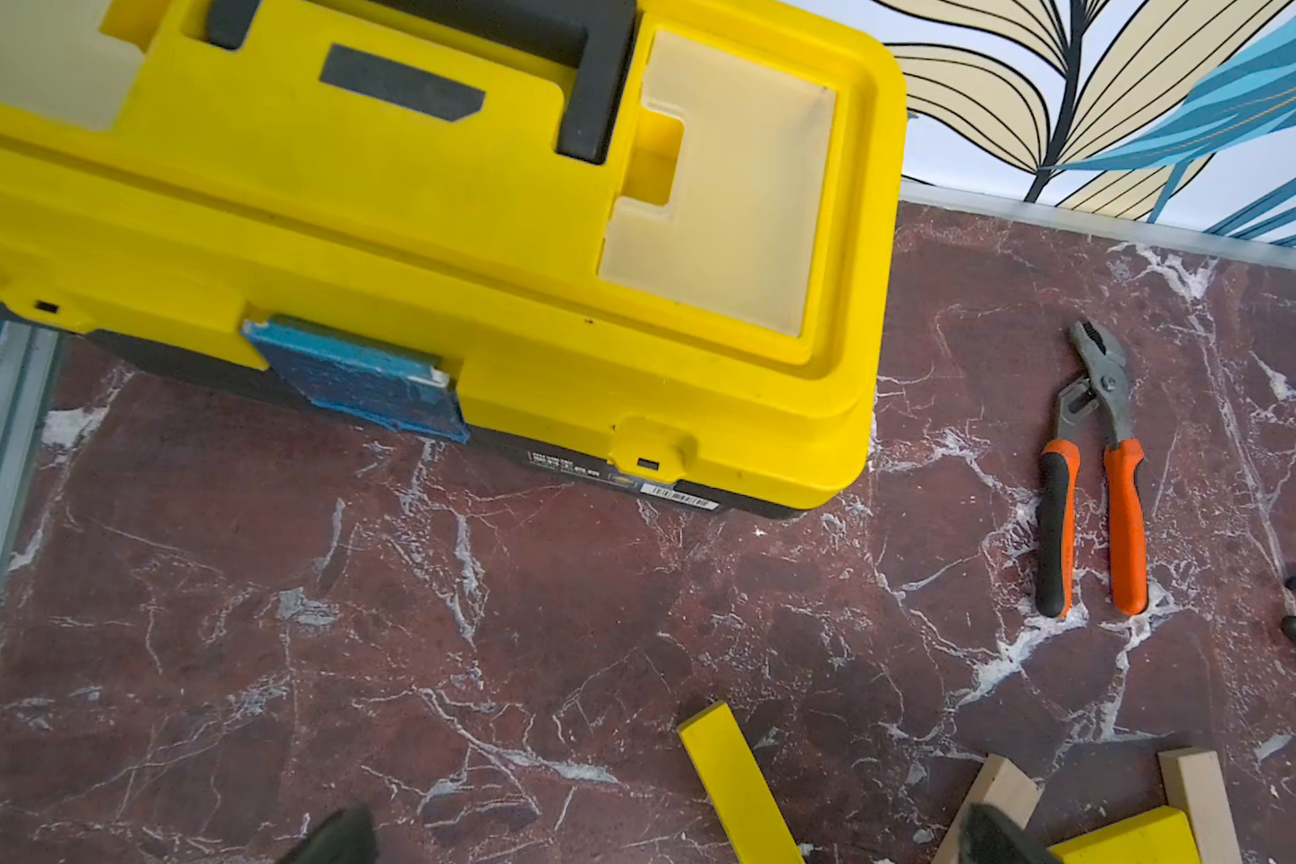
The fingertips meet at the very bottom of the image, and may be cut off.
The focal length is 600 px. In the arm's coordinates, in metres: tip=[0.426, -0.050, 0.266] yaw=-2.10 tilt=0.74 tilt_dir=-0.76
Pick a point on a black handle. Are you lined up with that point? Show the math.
Black handle: at (517, 3)
Spot straight below the gripper: (570, 704)
Error right in the picture ~ -0.036 m
Error up in the picture ~ 0.226 m
Picture right, in the arm's axes = (cos(yaw), sin(yaw)) = (cos(-2.10), sin(-2.10)) = (-0.505, -0.863)
Picture up, in the arm's axes = (-sin(yaw), cos(yaw)) = (0.863, -0.505)
Move = error right * picture right + error up * picture up = -0.036 * (-0.505, -0.863) + 0.226 * (0.863, -0.505) = (0.213, -0.083) m
Goal = tip + move = (0.426, -0.050) + (0.213, -0.083) = (0.639, -0.133) m
Length of the move = sqrt(0.213**2 + (-0.083)**2) = 0.229 m
Lined up (within 0.02 m)? 0.229 >= 0.02, so no
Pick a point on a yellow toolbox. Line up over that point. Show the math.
Yellow toolbox: at (499, 200)
Spot straight below the gripper: (570, 704)
Error right in the picture ~ -0.038 m
Error up in the picture ~ 0.154 m
Picture right, in the arm's axes = (cos(yaw), sin(yaw)) = (cos(-2.10), sin(-2.10)) = (-0.505, -0.863)
Picture up, in the arm's axes = (-sin(yaw), cos(yaw)) = (0.863, -0.505)
Move = error right * picture right + error up * picture up = -0.038 * (-0.505, -0.863) + 0.154 * (0.863, -0.505) = (0.152, -0.045) m
Goal = tip + move = (0.426, -0.050) + (0.152, -0.045) = (0.578, -0.095) m
Length of the move = sqrt(0.152**2 + (-0.045)**2) = 0.159 m
Lined up to begin with (within 0.02 m)? 0.159 >= 0.02, so no
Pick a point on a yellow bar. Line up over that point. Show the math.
Yellow bar: at (745, 804)
Spot straight below the gripper: (570, 704)
Error right in the picture ~ 0.092 m
Error up in the picture ~ -0.049 m
Picture right, in the arm's axes = (cos(yaw), sin(yaw)) = (cos(-2.10), sin(-2.10)) = (-0.505, -0.863)
Picture up, in the arm's axes = (-sin(yaw), cos(yaw)) = (0.863, -0.505)
Move = error right * picture right + error up * picture up = 0.092 * (-0.505, -0.863) + (-0.049) * (0.863, -0.505) = (-0.089, -0.055) m
Goal = tip + move = (0.426, -0.050) + (-0.089, -0.055) = (0.337, -0.105) m
Length of the move = sqrt((-0.089)**2 + (-0.055)**2) = 0.105 m
Lined up to begin with (within 0.02 m)? 0.105 >= 0.02, so no
